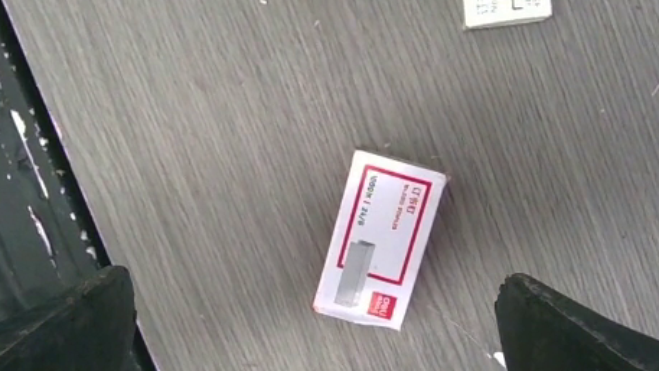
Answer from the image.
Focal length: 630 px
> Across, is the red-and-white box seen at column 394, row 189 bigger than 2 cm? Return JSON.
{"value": true}
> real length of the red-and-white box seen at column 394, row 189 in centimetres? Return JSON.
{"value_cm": 6.6}
